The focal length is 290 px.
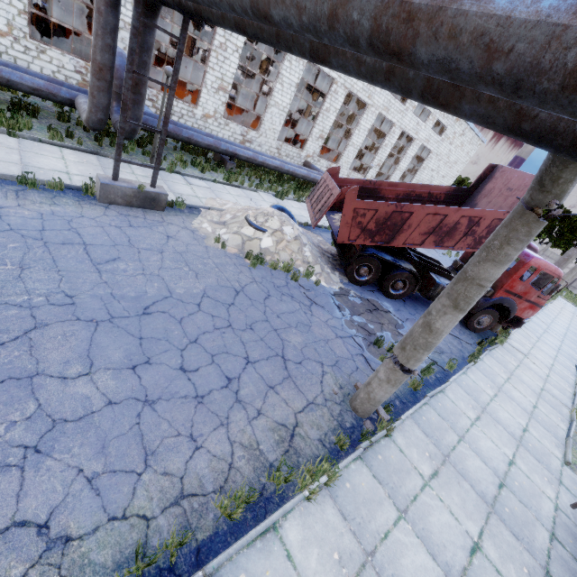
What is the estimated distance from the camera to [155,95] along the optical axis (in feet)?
50.5

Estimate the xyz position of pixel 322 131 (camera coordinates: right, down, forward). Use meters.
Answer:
(2.68, -12.46, 22.84)

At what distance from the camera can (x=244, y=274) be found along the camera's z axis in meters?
8.19

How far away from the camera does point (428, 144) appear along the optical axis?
1253 inches

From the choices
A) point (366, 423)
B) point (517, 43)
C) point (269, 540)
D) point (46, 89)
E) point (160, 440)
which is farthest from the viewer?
point (46, 89)

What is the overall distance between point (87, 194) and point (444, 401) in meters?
11.1

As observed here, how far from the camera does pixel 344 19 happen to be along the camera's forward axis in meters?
2.26

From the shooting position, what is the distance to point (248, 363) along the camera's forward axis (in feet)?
18.6

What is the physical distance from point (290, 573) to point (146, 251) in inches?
260

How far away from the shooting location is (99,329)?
4848 mm

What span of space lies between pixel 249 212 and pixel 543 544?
10757 mm

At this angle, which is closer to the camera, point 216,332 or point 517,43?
point 517,43

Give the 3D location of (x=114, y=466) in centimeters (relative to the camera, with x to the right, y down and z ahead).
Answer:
(-211, 215, 348)

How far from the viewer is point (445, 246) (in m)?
9.90

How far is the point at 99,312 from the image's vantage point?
5113mm

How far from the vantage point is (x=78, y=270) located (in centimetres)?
568

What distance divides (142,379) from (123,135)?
636cm

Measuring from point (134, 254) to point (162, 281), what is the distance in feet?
3.52

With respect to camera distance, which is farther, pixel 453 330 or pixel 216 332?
pixel 453 330

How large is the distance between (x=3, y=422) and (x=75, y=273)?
2.99 meters

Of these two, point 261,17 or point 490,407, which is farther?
point 490,407

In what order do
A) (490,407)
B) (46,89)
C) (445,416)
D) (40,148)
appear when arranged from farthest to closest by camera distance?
(46,89), (40,148), (490,407), (445,416)

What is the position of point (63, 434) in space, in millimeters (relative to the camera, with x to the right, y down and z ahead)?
(-2746, 1777, 3521)
